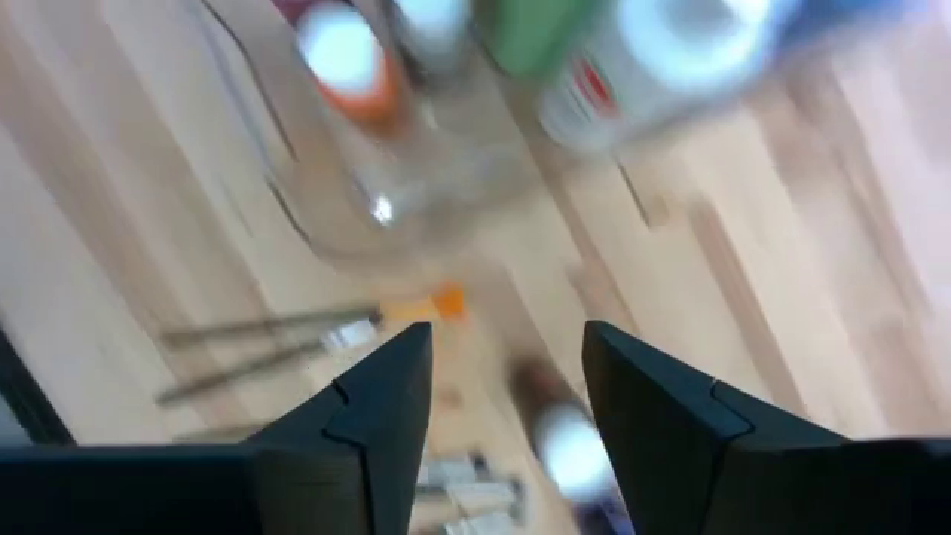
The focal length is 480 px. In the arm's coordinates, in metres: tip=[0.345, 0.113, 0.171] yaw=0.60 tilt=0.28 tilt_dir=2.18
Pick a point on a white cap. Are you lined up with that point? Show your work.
White cap: pixel (338, 43)
Going straight down, the gripper lands at: (491, 270)
Offset right in the image ≈ -0.060 m
Offset up in the image ≈ 0.092 m
Image right, in the arm's axes = (cos(yaw), sin(yaw)) = (cos(0.60), sin(0.60)) = (0.825, 0.565)
Image up, in the arm's axes = (-sin(yaw), cos(yaw)) = (-0.565, 0.825)
Move = offset right · image right + offset up · image up = -0.060 · (0.825, 0.565) + 0.092 · (-0.565, 0.825) = (-0.101, 0.042) m
Goal = tip + move = (0.345, 0.113) + (-0.101, 0.042) = (0.244, 0.155) m
Distance to move = √((-0.101)² + 0.042²) = 0.109 m
Lined up (within 0.02 m)? 0.109 ≥ 0.02, so no
